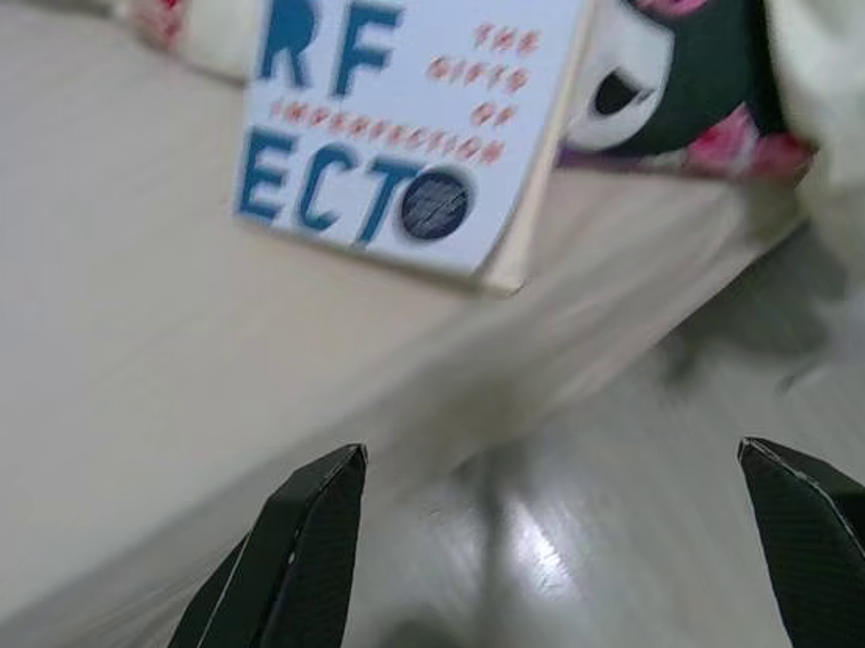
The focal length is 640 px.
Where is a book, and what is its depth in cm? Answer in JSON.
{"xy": [408, 135], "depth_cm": 23.2}
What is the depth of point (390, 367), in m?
0.256
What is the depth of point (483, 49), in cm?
22.3
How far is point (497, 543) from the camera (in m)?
0.666
